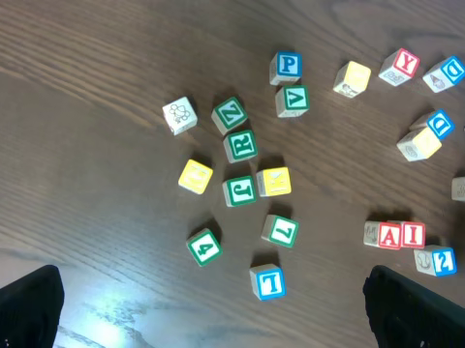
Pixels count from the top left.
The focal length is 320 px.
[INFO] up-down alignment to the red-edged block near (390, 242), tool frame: 16.3 centimetres down
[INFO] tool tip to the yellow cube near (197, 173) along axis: 24.5 centimetres
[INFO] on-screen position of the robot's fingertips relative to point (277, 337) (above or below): above
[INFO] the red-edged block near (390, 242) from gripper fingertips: 35.0 centimetres
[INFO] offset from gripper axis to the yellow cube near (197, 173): 1.6 centimetres left, 8.2 centimetres down
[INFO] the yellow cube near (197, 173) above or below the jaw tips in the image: above
